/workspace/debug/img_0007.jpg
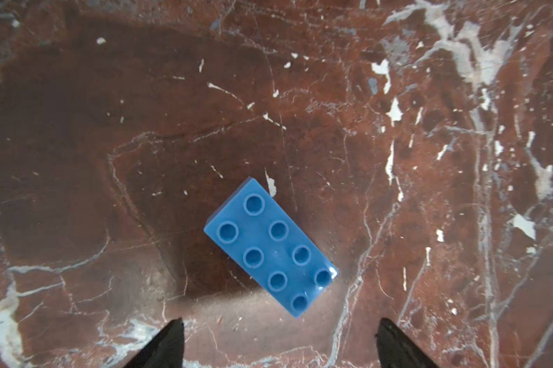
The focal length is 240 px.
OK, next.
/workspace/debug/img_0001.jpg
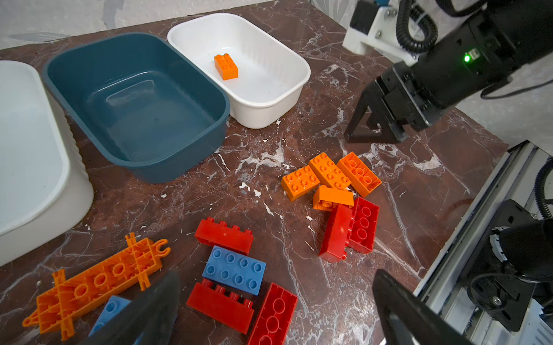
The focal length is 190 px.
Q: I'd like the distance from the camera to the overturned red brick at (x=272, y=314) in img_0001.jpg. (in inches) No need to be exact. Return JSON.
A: {"answer_in": 8}
